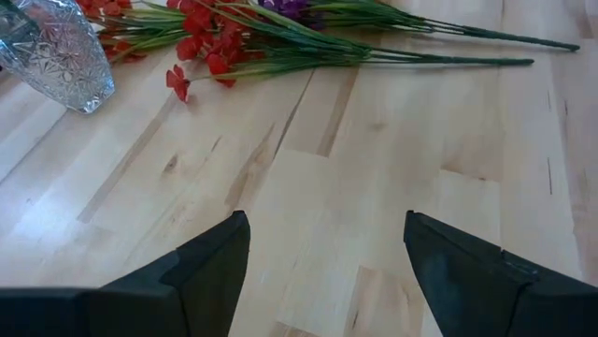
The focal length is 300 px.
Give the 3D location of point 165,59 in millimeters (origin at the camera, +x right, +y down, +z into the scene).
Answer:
(-155, -128, 344)

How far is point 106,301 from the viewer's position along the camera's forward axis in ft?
0.13

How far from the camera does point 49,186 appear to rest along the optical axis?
25.7cm

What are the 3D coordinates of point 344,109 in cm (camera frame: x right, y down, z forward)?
(4.0, -5.7, 28.2)

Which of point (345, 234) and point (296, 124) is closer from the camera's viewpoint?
point (345, 234)

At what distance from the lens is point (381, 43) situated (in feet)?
1.09

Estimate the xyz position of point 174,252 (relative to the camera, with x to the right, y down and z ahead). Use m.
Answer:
(-0.031, 0.020, 0.073)

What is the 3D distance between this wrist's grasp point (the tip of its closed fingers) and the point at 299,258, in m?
0.11

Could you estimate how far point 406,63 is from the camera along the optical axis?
0.31 meters

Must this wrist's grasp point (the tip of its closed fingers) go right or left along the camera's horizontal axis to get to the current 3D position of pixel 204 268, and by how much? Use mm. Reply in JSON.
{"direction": "left", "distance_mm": 32}

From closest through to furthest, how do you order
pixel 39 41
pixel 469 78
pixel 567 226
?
pixel 567 226, pixel 39 41, pixel 469 78

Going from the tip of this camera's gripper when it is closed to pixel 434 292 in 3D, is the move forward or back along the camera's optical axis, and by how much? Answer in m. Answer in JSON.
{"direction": "back", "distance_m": 0.022}

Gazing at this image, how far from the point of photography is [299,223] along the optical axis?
0.22 metres

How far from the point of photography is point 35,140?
288 millimetres

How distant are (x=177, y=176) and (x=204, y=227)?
0.185 feet

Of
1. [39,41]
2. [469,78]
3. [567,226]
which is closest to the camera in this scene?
[567,226]

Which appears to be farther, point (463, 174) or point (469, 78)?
point (469, 78)

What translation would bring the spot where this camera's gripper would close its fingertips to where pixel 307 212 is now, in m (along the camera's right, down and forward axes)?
(-0.005, 0.012, 0.117)

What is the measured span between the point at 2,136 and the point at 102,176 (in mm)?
132

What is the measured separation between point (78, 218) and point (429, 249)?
10.30 inches

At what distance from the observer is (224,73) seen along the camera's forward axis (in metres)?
0.31

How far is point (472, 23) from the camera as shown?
34.0cm

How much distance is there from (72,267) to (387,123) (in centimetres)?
27.2

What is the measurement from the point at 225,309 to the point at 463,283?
0.203ft

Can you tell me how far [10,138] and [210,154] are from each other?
207 millimetres

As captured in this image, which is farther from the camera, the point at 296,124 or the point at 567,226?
the point at 296,124

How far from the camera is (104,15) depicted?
33.3 cm
